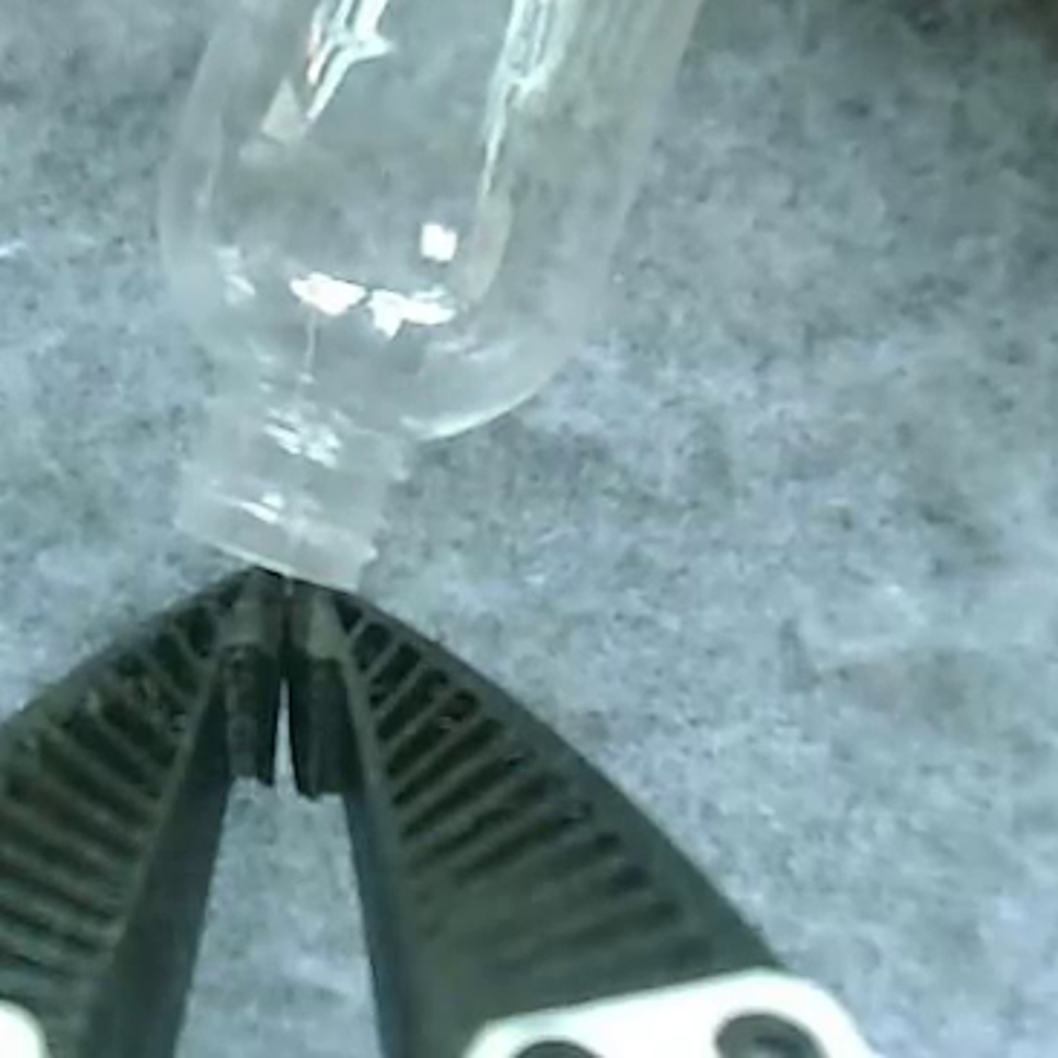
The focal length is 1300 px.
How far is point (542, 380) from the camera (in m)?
0.140
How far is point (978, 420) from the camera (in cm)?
13.7
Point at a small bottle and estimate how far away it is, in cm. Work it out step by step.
Position in the image: (440, 67)
Opposite edges: (233, 15), (643, 155)
Apparent size = √((643 - 233)² + (155 - 15)²) = 433 px
True size ≈ 4.9 cm
Depth = focal length · true size / apparent size = 1300 · 4.9 / 433 = 14.7 cm
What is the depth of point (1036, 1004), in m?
0.129
